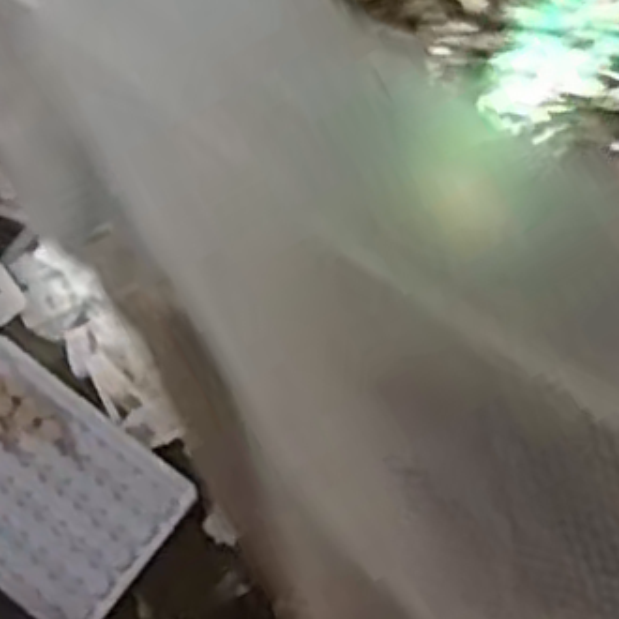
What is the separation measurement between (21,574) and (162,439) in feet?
0.307

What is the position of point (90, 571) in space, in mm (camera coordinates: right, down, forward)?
(-105, 125, 596)

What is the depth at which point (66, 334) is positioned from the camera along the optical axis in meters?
0.650

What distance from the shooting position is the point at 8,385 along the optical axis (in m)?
0.616

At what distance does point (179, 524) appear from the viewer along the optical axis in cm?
62.1

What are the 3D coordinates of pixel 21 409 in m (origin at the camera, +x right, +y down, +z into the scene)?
(-0.143, 0.050, 0.614)

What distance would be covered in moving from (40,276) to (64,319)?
26 millimetres

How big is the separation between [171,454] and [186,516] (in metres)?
0.032

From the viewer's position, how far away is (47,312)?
0.649 m

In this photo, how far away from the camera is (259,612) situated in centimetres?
62.7

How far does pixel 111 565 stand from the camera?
0.598 meters

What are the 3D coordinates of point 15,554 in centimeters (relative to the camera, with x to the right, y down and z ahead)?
(-14.1, 11.8, 59.8)

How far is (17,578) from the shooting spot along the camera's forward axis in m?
0.595

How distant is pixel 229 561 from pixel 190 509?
0.110 feet

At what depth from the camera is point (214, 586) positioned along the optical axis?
62.8 centimetres

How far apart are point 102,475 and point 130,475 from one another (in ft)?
0.045

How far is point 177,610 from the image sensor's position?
627 mm
